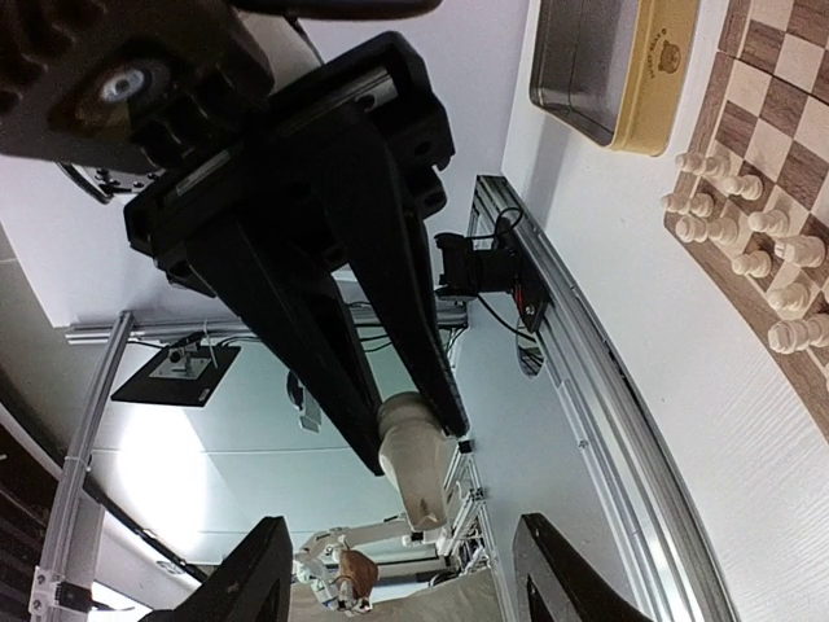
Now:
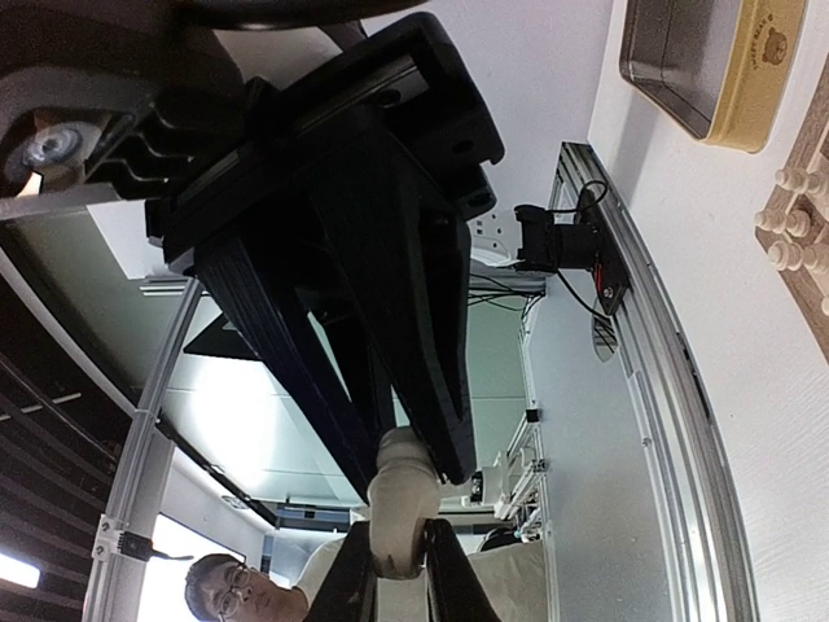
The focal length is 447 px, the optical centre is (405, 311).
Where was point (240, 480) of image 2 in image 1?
[174, 544]
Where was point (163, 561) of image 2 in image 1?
[105, 612]
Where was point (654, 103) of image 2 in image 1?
[563, 121]
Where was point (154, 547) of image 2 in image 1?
[94, 598]
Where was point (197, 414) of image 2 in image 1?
[125, 476]
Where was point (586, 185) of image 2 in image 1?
[501, 213]
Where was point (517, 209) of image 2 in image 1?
[437, 237]
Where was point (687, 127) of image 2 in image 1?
[593, 138]
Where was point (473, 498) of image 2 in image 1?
[414, 537]
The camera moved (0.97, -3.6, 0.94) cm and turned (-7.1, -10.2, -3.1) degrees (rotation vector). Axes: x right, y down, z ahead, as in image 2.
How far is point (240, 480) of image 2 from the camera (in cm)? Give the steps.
In image 1: (174, 544)
Lens distortion: too large to triangulate
Depth: about 341.1 cm
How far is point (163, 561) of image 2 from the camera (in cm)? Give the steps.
In image 1: (105, 612)
Lens distortion: too large to triangulate
Depth: about 52.2 cm
